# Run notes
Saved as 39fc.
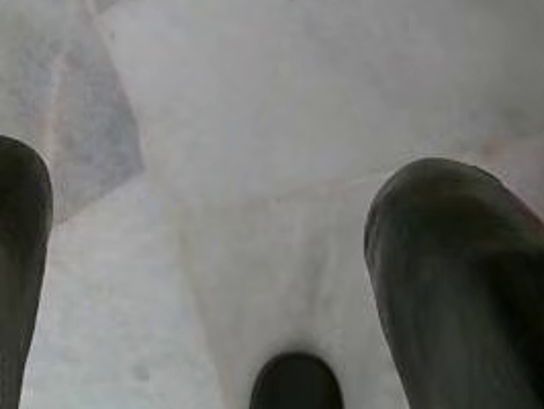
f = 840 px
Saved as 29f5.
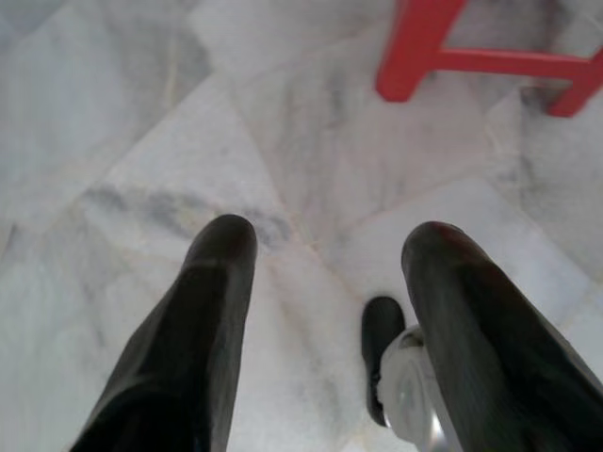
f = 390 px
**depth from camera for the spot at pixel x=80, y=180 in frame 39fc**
About 65.6 centimetres

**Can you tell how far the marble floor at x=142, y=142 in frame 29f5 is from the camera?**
About 71.0 centimetres

